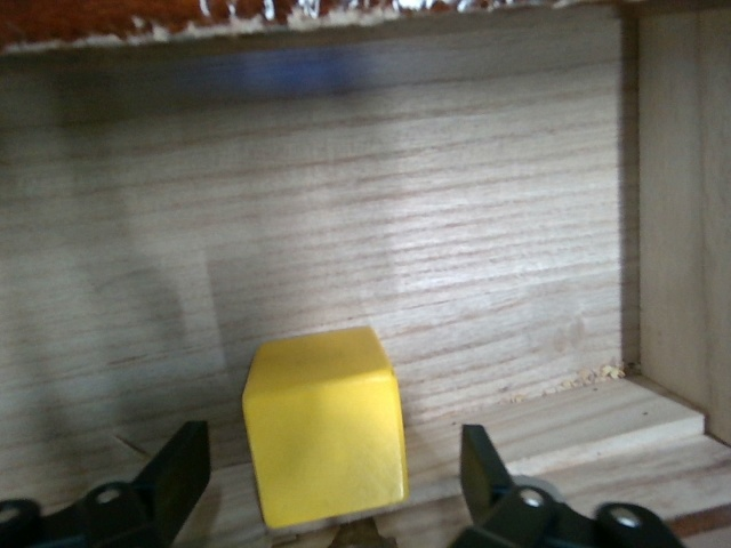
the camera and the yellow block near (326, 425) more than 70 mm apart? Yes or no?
Yes
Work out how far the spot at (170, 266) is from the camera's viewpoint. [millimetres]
168 mm
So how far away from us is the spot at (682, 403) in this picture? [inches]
7.4 in
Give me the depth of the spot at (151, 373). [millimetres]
174 mm
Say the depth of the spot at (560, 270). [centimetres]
19.5 cm
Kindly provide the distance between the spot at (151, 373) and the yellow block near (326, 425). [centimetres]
8.1 cm
